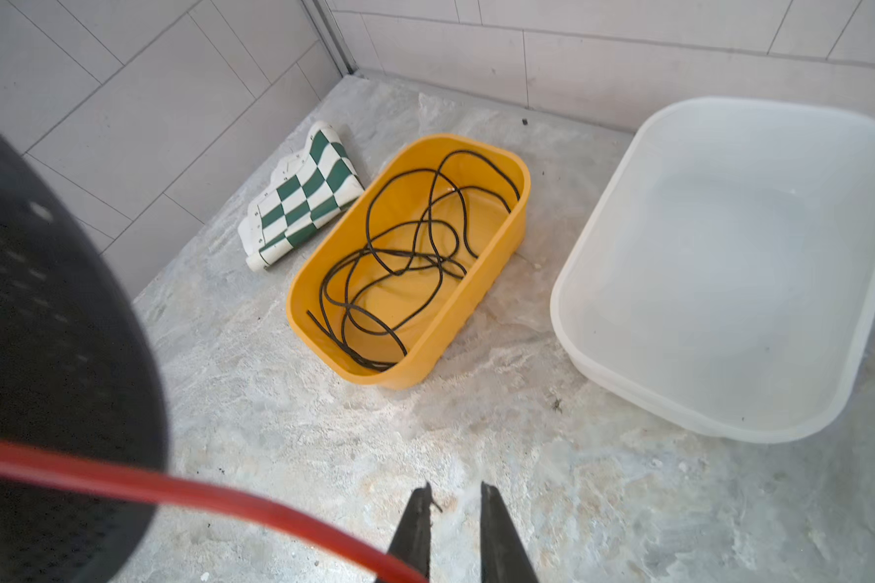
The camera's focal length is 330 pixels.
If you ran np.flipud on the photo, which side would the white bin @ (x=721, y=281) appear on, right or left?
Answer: right
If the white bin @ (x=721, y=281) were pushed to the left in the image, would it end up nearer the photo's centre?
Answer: yes
